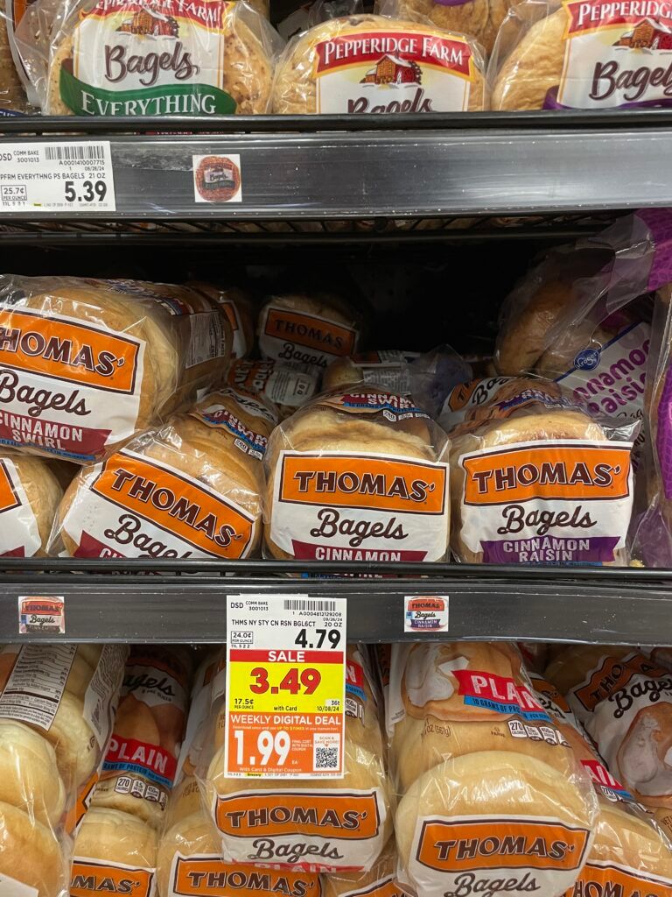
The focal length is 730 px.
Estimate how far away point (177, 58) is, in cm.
40.8
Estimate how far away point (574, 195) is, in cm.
37.8
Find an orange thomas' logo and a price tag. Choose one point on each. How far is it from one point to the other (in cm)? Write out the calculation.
Orange thomas' logo: pixel (500, 844), depth: about 42.3 cm
Price tag: pixel (286, 686), depth: about 42.4 cm
Difference across the image: about 15.3 cm
Depth difference = 42.4 - 42.3 = 0.1 cm
Distance = sqrt(difference across the image^2 + depth difference^2) = sqrt(15.3^2 + 0.1^2) = 15.3 cm
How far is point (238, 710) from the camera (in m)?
0.420
